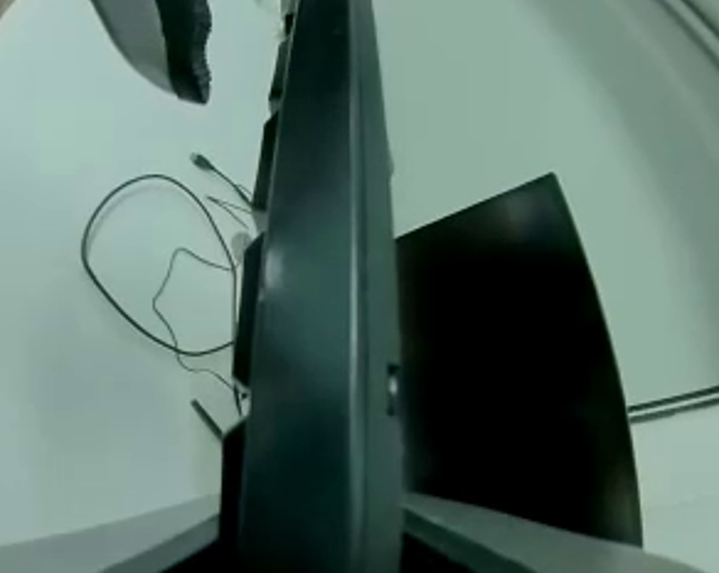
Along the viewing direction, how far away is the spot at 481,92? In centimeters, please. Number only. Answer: 84.3
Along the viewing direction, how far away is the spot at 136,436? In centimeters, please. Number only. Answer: 37.2
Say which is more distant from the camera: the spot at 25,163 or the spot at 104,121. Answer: spot at 104,121
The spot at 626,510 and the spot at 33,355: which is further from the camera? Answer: spot at 33,355
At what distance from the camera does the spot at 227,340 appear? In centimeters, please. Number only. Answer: 53.4
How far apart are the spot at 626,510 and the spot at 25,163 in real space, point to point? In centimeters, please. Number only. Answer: 68.1
